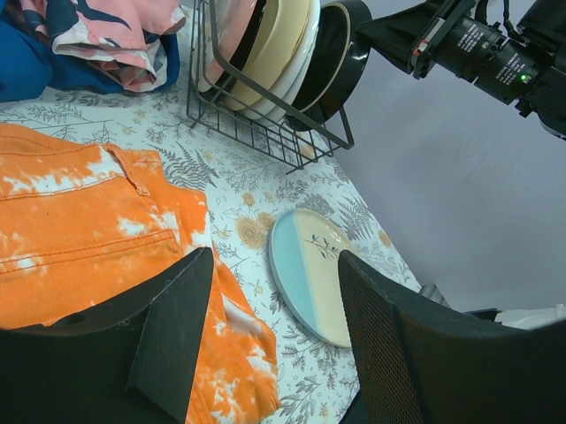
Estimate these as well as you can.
Prompt: distance gripper fingertips→the tan plate near x=286, y=17?
Options: 38.7cm | 13.4cm | 65.7cm | 22.8cm
Response: 38.7cm

Prompt: How far does the orange cloth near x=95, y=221 lie from the point of view of this shot?
Options: 15.1cm | 26.9cm
Response: 26.9cm

Prompt: Lateral shift needed to align the end effector with the orange cloth?
Options: right 14.1cm | left 14.1cm
Response: left 14.1cm

